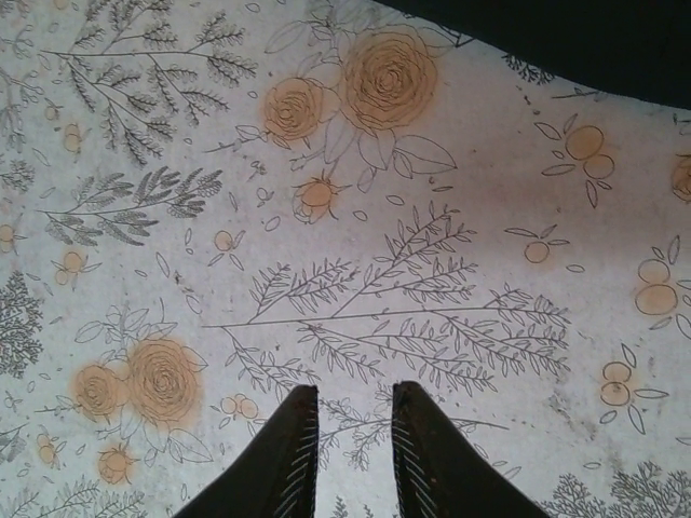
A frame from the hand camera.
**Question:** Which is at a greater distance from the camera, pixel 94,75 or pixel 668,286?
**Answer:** pixel 94,75

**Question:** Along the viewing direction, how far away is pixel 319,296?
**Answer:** 7.1 in

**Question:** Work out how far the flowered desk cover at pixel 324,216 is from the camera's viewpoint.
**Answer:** 7.0 in

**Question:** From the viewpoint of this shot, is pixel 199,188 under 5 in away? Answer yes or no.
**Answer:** no

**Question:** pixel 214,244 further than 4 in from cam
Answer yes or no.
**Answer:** yes

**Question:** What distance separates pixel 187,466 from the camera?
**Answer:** 8.0 in

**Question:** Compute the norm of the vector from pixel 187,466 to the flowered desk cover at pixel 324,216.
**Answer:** 5.5 in

